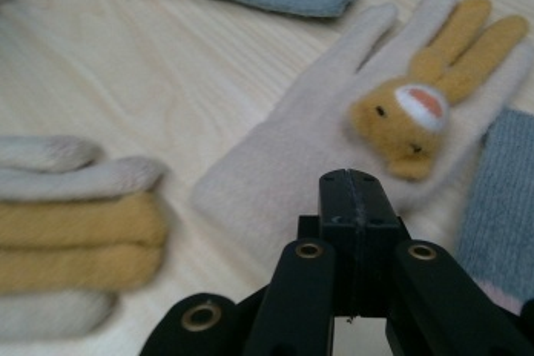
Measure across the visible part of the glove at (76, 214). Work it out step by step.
Physical span ≈ 8.7 cm
Edge pixels: (76, 138), (76, 335)
Span in pixels = 335 − 138 = 197 px
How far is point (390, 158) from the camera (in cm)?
14.7
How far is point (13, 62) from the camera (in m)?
0.191
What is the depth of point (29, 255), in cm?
12.6
